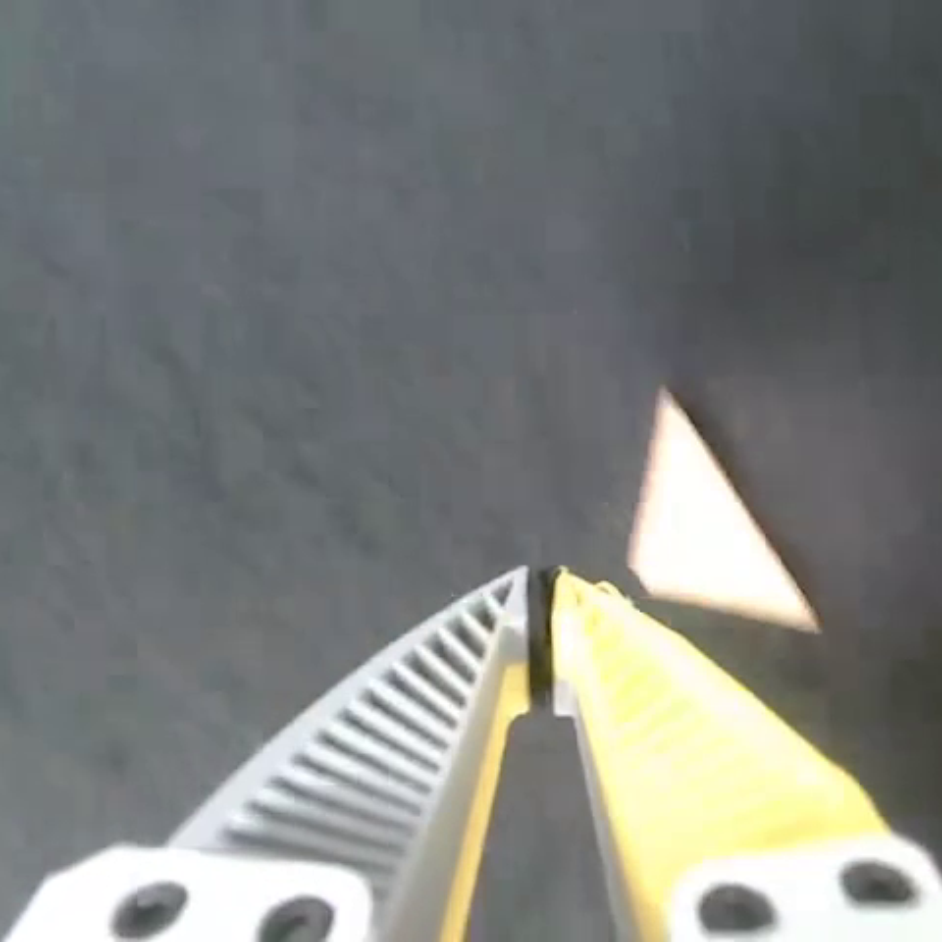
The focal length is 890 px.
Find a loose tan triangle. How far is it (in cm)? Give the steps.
Position in the image: (711, 536)
Edges: (636, 575), (744, 506)
Apparent span = sqrt((744 - 636)^2 + (575 - 506)^2) = 128 px
Physical span: about 2.5 cm
Distance from the camera = focal length * physical span / apparent span = 890 * 2.5 / 128 = 17.4 cm
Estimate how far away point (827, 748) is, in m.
0.181
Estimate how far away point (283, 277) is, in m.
0.160
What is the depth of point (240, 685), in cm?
18.1
